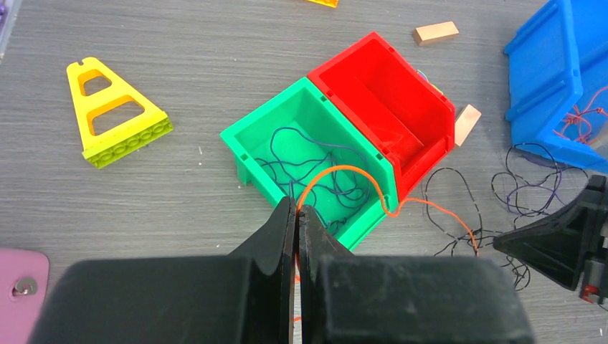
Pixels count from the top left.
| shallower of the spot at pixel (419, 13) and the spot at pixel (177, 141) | The spot at pixel (177, 141) |
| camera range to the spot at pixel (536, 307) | 38.7 cm |
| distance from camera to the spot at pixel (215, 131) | 39.5 cm |
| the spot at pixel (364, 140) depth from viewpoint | 33.6 cm |
